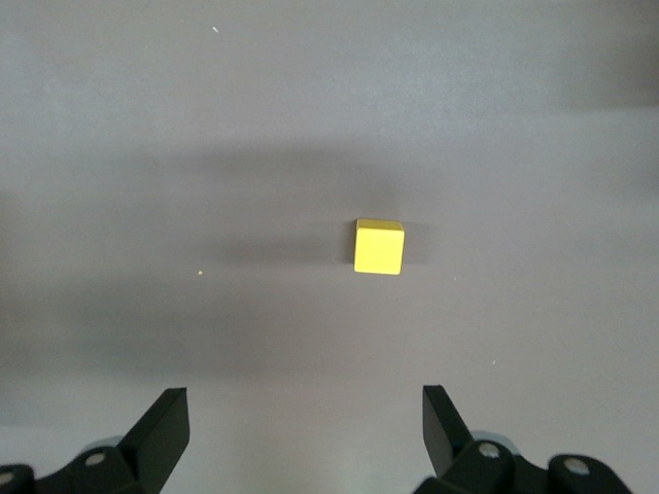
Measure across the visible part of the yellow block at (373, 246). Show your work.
Real size ≈ 5.2 cm
Edge pixels: (355, 245), (403, 248)
Apparent size = √((403 - 355)² + (248 - 245)²) = 48 px
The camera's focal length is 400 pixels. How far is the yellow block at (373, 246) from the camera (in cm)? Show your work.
Depth = focal length · real size / apparent size = 400 · 5.2 / 48 = 43.3 cm
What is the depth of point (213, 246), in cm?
48.8
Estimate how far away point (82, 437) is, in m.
0.59
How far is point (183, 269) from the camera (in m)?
0.50
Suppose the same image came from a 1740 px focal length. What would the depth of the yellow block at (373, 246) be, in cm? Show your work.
Depth = focal length · real size / apparent size = 1740 · 5.2 / 48 = 188.5 cm
